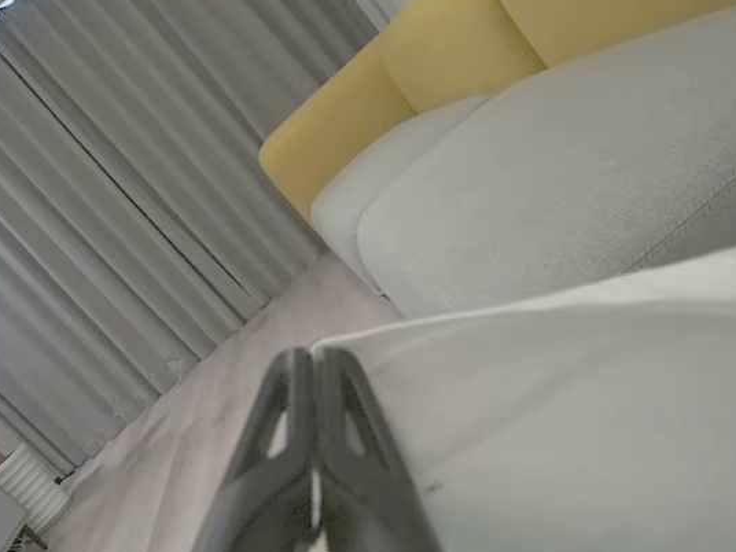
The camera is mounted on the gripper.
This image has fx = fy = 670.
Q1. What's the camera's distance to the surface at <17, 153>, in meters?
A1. It's roughly 3.340 meters from the lens.

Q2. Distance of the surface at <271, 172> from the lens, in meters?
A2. Close to 2.936 meters.

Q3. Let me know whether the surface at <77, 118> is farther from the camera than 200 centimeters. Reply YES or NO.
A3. YES

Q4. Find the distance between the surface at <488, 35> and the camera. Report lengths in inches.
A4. Roughly 66.9 inches.

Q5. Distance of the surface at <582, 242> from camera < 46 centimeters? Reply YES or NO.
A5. NO

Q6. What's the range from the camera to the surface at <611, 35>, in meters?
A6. It's roughly 1.270 meters from the lens.

